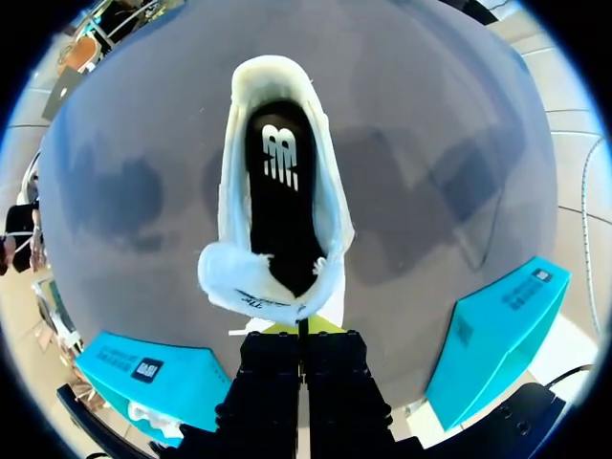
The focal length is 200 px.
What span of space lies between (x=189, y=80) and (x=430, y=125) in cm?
31.9

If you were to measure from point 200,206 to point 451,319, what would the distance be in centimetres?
42.6

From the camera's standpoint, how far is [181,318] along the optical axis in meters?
0.25

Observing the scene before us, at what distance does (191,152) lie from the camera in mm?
198

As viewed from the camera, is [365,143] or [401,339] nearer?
[365,143]

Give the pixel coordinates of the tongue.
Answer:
(251, 281)

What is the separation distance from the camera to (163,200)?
209 mm

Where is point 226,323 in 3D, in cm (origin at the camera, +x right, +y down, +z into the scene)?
(-10.9, 12.5, 24.9)

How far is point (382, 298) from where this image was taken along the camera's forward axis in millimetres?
245

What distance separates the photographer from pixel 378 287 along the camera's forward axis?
9.48 inches

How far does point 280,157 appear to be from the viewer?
0.536 ft

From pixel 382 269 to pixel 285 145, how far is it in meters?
0.18

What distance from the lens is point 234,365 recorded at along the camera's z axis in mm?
269

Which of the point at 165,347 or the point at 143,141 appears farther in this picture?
the point at 165,347

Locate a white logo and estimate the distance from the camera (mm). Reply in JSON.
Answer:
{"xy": [279, 158], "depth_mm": 163}

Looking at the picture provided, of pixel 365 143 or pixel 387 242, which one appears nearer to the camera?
pixel 365 143

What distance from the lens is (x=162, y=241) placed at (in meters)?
0.22

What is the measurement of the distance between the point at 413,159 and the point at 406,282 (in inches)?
6.25

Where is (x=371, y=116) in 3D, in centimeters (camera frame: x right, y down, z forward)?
(7.7, -13.5, 19.5)
